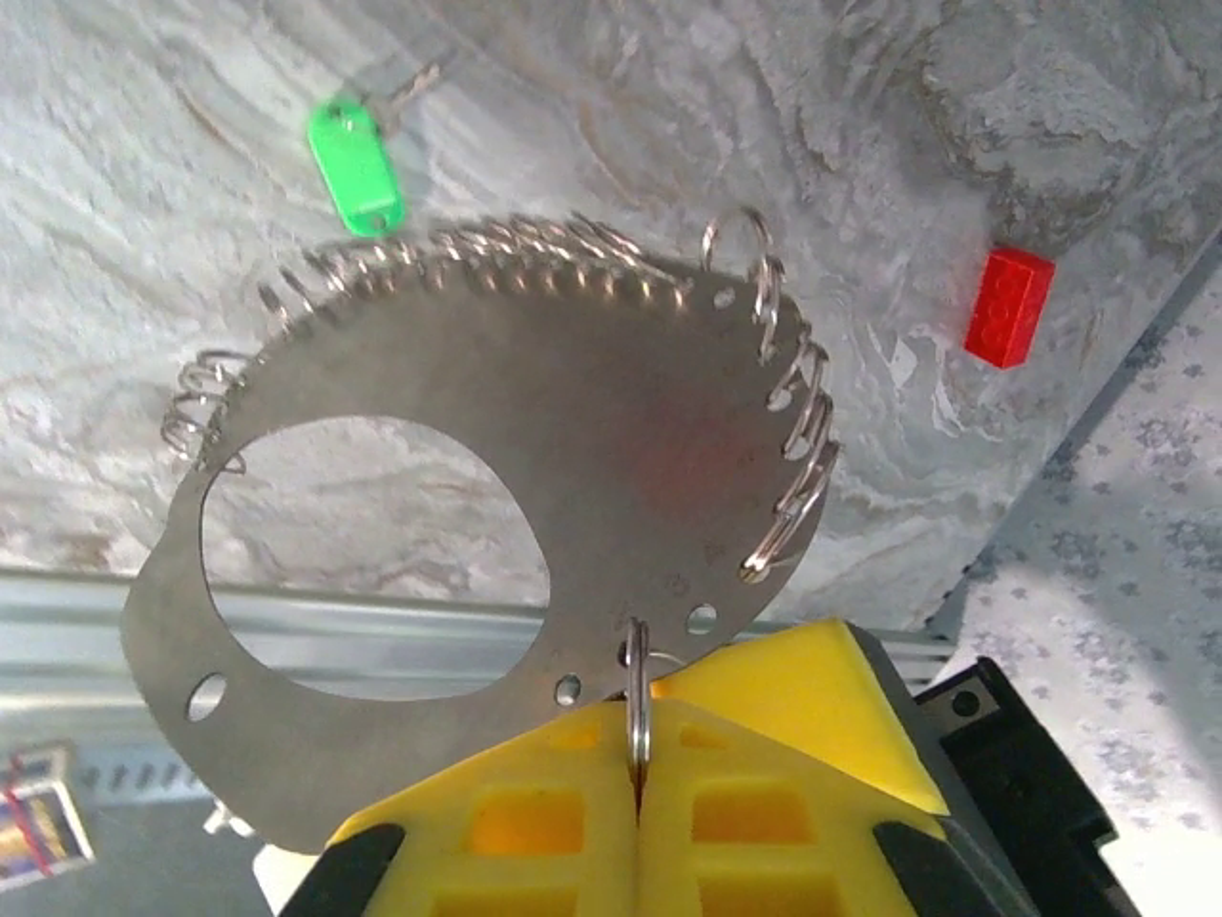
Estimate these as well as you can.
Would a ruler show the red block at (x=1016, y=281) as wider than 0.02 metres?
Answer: Yes
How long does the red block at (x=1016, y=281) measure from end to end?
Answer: Approx. 0.066 metres
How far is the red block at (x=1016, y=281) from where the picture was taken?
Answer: Approx. 0.428 metres
